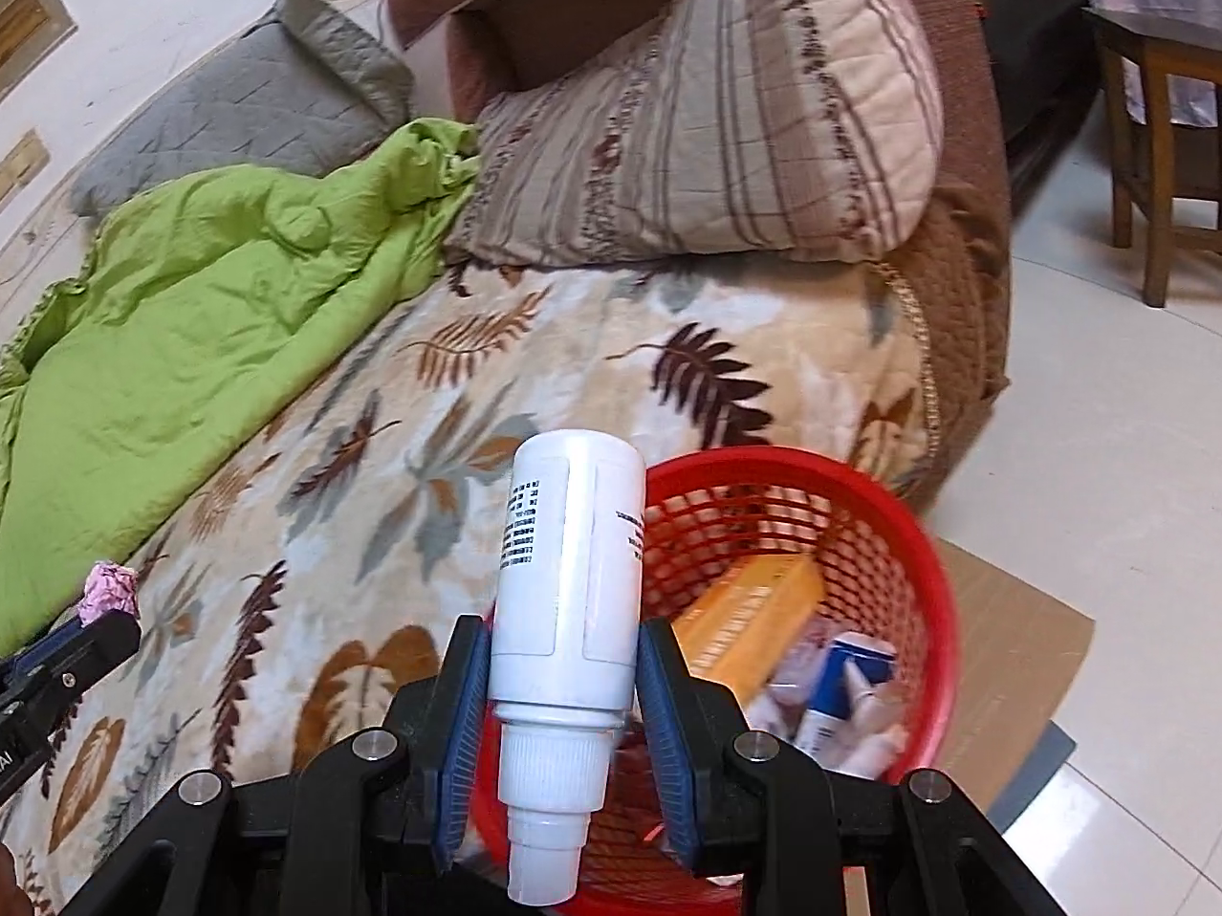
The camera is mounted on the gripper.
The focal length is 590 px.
To carry something from the paper ball over to the white plastic bottle at (569, 577), which direction in the camera image does the arm travel, right or left?

right

Suppose you list the objects from nearest to farthest relative to the camera. Is the paper ball listed later than the white plastic bottle at (569, 577)?

yes

If we keep only the pixel columns to the right of the white plastic bottle at (569, 577)'s center, is the paper ball's center kept?

no

Is the part of the red basket at (913, 548) lost if only the right half of the frame is kept?

no

Does `assert z(the white plastic bottle at (569, 577)) >= z(the paper ball)` pass, with z the distance along the camera's optical axis?

no

